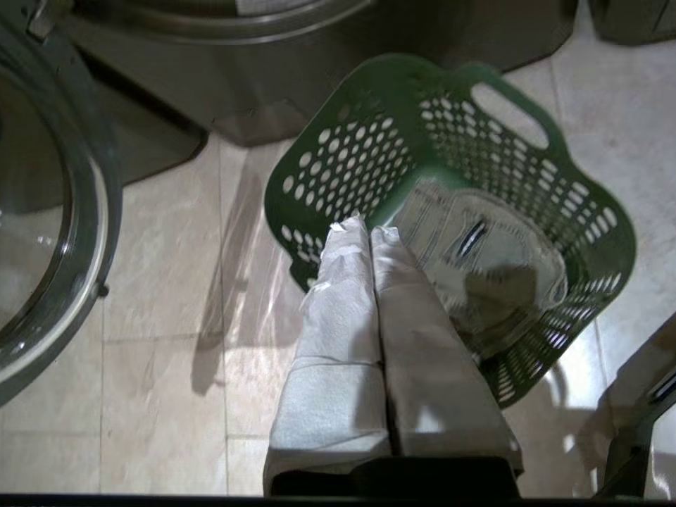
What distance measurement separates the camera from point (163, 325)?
97.5 centimetres

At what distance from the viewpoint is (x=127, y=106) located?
78.8cm

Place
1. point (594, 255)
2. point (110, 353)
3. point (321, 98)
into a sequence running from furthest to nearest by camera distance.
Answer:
point (110, 353) > point (321, 98) > point (594, 255)

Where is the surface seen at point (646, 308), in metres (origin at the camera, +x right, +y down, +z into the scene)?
(0.447, 0.080, 0.675)

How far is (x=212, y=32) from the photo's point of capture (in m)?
0.59

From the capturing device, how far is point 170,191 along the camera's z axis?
1015 mm

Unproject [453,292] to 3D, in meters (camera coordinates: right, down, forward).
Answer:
(0.177, 0.060, 0.712)

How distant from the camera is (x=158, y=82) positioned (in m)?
0.68

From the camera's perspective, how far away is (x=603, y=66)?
2.438 feet

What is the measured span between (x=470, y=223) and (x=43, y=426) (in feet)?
3.52

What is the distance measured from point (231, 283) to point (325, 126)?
1.518ft

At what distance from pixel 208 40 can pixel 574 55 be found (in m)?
0.58

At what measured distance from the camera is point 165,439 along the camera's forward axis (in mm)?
928

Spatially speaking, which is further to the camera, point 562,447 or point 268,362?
point 268,362

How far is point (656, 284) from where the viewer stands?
2.214ft

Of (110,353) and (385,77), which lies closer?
(385,77)

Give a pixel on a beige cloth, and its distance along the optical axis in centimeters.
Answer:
[480,261], 69.9 centimeters

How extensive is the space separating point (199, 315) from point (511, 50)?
74.9 cm
